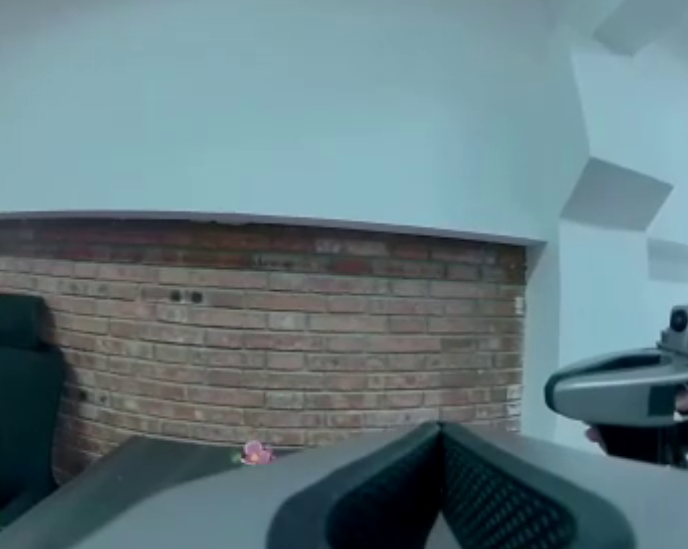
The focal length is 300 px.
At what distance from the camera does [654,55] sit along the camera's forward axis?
833 millimetres

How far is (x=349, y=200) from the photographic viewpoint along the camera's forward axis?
806mm

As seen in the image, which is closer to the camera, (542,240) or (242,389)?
(542,240)

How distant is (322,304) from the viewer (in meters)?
0.923

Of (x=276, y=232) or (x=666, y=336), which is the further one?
(x=276, y=232)

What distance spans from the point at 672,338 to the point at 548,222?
0.762 metres

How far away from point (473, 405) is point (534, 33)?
1448 mm

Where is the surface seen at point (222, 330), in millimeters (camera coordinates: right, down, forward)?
(-369, 166, 927)

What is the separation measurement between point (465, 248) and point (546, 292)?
0.297 meters

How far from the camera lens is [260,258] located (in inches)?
36.98

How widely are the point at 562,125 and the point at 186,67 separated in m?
1.185

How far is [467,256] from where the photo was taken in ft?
3.031

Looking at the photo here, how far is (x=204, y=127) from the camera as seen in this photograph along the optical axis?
0.837 meters

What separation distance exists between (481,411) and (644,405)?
896 mm

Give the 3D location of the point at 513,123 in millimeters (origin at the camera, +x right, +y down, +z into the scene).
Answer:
(527, -504, 816)

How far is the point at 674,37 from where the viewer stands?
33.17 inches

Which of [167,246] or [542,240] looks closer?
[542,240]

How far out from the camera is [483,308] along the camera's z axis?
0.909 m

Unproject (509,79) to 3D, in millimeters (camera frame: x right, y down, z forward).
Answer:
(533, -691, 829)

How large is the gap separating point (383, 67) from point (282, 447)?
1212mm

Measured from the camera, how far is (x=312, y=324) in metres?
0.920
